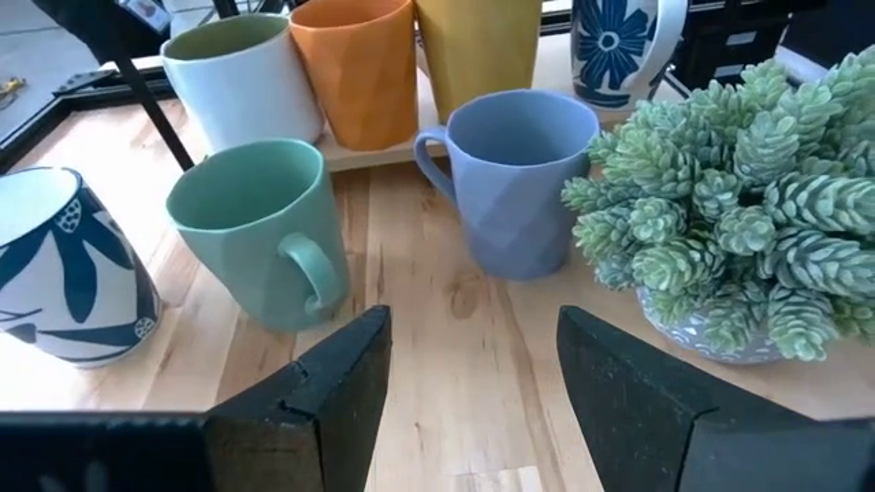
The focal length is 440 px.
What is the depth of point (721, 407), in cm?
6.1
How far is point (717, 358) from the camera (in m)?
0.232
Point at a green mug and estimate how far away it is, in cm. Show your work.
Location: (250, 202)
Edge pixels: (236, 146), (282, 329)
Size in pixels = √((282 − 236)² + (329 − 146)²) = 189 px
Real size ≈ 11.9 cm
Depth = focal length × real size ÷ size in pixels = 440 × 11.9 ÷ 189 = 27.7 cm
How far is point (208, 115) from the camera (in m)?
0.314
